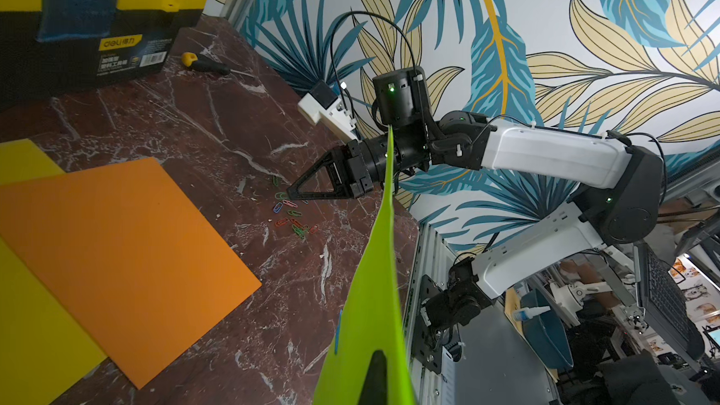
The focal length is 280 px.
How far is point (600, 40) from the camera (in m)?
0.579
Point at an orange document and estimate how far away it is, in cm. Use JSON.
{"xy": [103, 229], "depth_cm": 28.5}
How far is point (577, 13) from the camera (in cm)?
56.8
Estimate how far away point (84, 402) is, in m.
0.218
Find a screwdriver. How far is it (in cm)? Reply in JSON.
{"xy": [200, 63], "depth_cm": 50.0}
